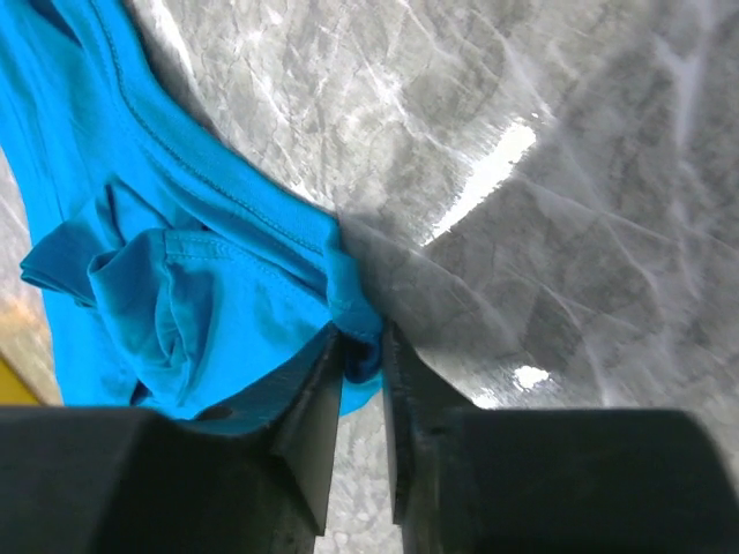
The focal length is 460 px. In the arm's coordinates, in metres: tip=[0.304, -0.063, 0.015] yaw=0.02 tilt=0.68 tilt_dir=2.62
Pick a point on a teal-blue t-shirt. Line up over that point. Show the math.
Teal-blue t-shirt: at (186, 276)
Going straight down, the gripper lands at: (362, 330)
Error right in the picture ≈ -0.081 m
Error up in the picture ≈ -0.002 m
Picture right, in the arm's axes = (cos(yaw), sin(yaw)) = (cos(0.02), sin(0.02)) = (1.000, 0.020)
Picture up, in the arm's axes = (-sin(yaw), cos(yaw)) = (-0.020, 1.000)
Move = error right * picture right + error up * picture up = -0.081 * (1.000, 0.020) + (-0.002) * (-0.020, 1.000) = (-0.081, -0.004) m
Target = tip + move = (0.304, -0.063) + (-0.081, -0.004) = (0.223, -0.067) m
Distance to move = sqrt((-0.081)^2 + (-0.004)^2) = 0.081 m
Already lined up (within 0.02 m)? 0.081 >= 0.02, so no
